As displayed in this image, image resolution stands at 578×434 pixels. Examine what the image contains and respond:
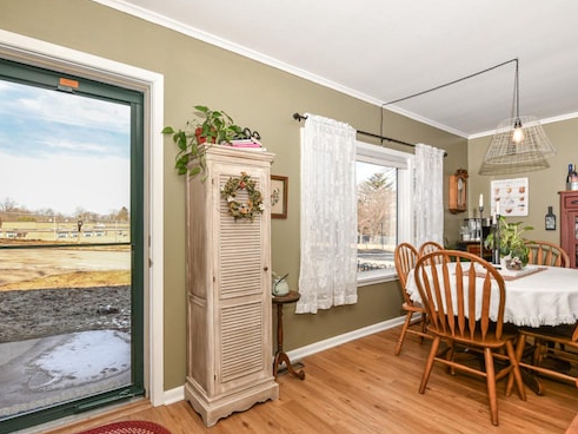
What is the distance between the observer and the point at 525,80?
341cm

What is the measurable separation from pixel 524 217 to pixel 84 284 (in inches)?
208

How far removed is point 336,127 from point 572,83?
2.33 metres

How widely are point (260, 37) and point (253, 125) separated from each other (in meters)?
0.64

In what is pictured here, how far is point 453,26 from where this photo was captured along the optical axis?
96.9 inches

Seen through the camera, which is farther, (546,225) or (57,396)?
(546,225)

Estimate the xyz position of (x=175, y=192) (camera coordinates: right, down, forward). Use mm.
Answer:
(-792, -167, 2278)

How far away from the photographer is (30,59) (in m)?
1.79

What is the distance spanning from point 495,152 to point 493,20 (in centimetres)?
113

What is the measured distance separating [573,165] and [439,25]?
321cm

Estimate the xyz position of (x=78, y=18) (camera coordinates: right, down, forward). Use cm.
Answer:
(-125, -117, 189)

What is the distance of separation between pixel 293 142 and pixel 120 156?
4.81 feet

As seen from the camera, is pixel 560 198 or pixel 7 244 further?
pixel 560 198

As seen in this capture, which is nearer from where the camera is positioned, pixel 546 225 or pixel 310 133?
pixel 310 133

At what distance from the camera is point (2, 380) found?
2054 millimetres

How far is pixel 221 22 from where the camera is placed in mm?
2303

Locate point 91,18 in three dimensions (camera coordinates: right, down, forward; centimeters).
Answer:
(-120, -120, 194)

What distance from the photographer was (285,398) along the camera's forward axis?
2330 millimetres

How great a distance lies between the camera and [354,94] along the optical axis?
3621 mm

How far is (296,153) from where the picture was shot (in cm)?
306

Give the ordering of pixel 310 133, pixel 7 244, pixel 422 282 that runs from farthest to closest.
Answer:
pixel 310 133 > pixel 422 282 > pixel 7 244

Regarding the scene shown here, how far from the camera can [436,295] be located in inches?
92.3

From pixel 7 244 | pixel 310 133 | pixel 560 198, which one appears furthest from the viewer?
pixel 560 198
